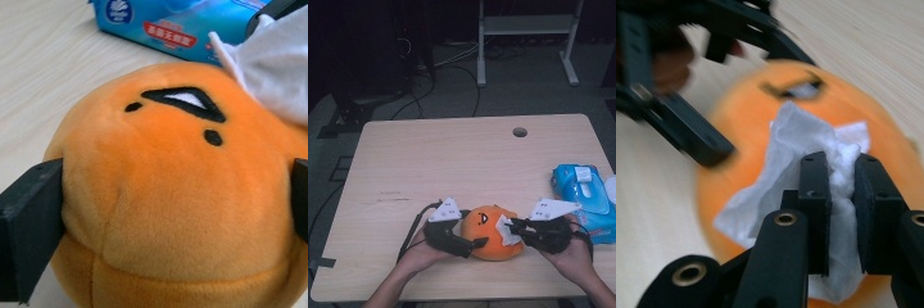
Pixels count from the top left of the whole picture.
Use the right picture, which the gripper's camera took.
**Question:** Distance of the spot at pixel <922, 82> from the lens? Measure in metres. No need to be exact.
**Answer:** 0.28

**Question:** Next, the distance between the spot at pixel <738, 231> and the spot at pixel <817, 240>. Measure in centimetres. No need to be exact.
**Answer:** 3

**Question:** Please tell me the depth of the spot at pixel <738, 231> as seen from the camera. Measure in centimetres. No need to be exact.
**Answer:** 10

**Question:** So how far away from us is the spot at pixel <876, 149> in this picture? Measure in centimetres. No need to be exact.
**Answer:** 11

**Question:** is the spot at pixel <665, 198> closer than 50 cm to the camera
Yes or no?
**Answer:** yes

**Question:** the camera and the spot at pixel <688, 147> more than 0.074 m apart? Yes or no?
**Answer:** yes

